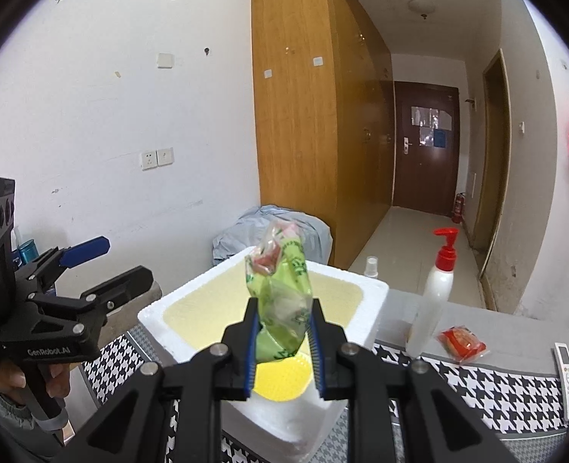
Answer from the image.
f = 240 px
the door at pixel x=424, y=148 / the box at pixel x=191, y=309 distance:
3.8 metres
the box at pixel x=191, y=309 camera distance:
0.2 metres
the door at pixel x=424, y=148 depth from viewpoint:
2.9 metres
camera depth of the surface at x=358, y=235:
2.0 metres
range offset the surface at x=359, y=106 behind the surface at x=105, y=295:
1.4 metres
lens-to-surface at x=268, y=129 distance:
1.5 metres
